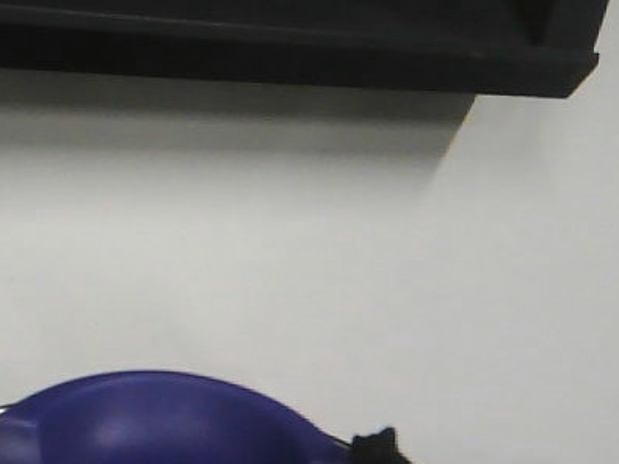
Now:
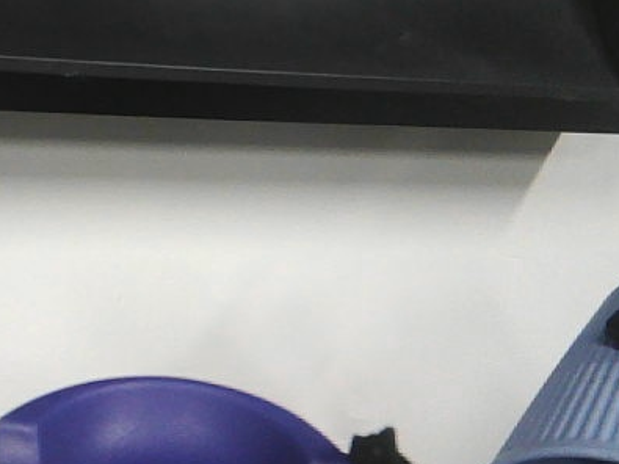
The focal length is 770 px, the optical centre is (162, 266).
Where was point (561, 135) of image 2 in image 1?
[477, 98]
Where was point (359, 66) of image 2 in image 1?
[256, 16]
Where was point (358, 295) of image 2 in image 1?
[268, 271]
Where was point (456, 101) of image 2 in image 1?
[360, 55]
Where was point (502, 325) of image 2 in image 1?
[419, 300]
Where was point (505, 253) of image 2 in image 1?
[420, 225]
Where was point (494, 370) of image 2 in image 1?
[412, 348]
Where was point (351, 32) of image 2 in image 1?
out of view
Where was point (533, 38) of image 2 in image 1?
out of view
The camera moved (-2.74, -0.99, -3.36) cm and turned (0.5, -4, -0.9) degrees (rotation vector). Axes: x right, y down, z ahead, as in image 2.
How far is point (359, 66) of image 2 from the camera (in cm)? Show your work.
Match in image 1: (256, 16)
Lens distortion: small
With the camera's turn undone = (256, 16) rotated by (-0.5, 4, 0.9) degrees = (315, 23)
Parallax in x = 315 − 359 = -44 px
Pixels from centre = 315 − 162 = 153 px
Depth = (focal length × move right − pixels from centre × move ahead) ÷ parallax = (770 × (-2.74) − 153 × (-3.36)) ÷ (-44) = (-2109.8 − (-514.08)) ÷ (-44) = -1595.72 ÷ (-44) = 36.3 cm
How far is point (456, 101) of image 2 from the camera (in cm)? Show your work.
Match in image 1: (360, 55)
Lens distortion: small
With the camera's turn undone = (360, 55) rotated by (-0.5, 4, 0.9) degrees = (421, 61)
Parallax in y = 61 − 101 = -40 px
Pixels from centre = 61 − 266 = -205 px
Depth = (focal length × move down − pixels from centre × move ahead) ÷ parallax = (770 × (-0.99) − (-205) × (-3.36)) ÷ (-40) = (-762.3 − 688.8) ÷ (-40) = -1451.1 ÷ (-40) = 36.3 cm
